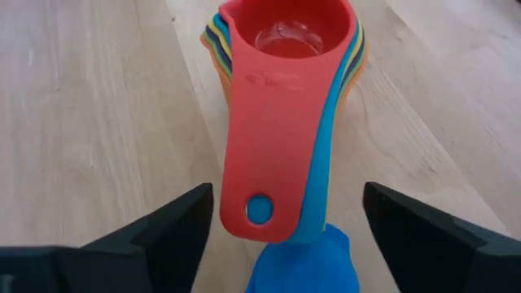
Ignoring left-right and up-down, how far ahead of the fingers along the gripper's axis is the red cup at [289, 33] (centimetres)? Roughly 6.5 centimetres.
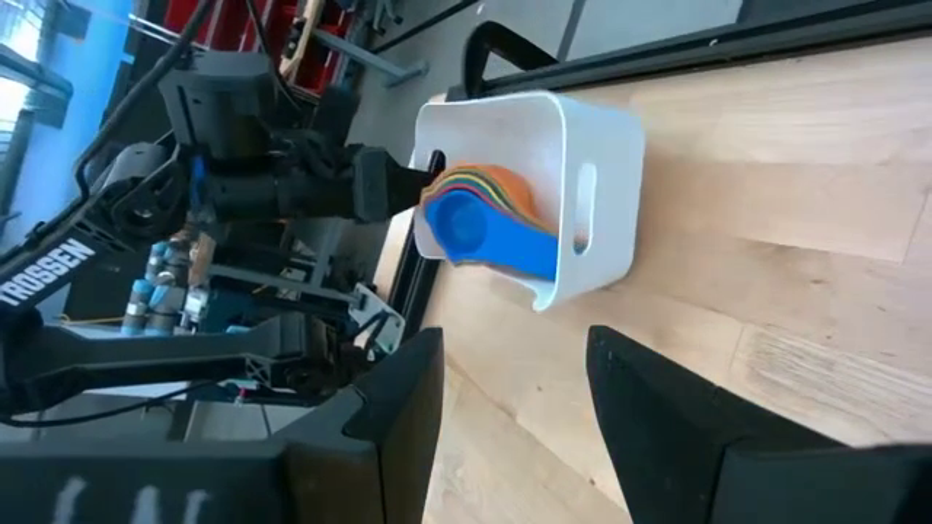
Ignoring left-right and up-down, how far ahead of the fingers along the gripper's axis is the round plastic measuring cups at [488, 219] (centimetres)? Roughly 25.5 centimetres.
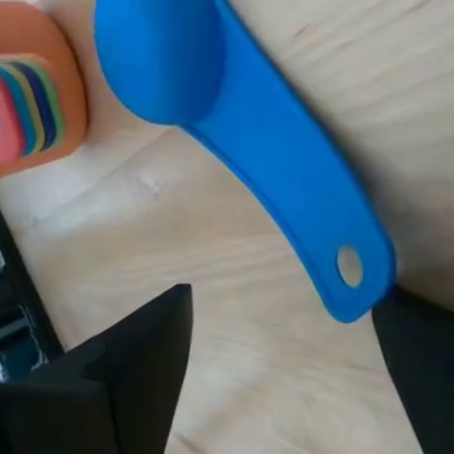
Ignoring left-right and up-down, how far ahead of the fingers along the gripper's axis is the blue measuring cup at [255, 139] (centimetres)? Roughly 1.0 centimetres.
